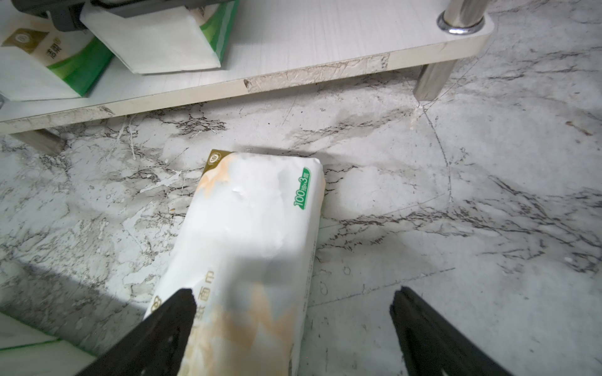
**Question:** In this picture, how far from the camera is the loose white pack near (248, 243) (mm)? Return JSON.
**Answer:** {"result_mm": 125}

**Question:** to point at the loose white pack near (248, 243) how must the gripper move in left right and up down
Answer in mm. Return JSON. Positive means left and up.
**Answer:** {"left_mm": 28, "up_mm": 1}

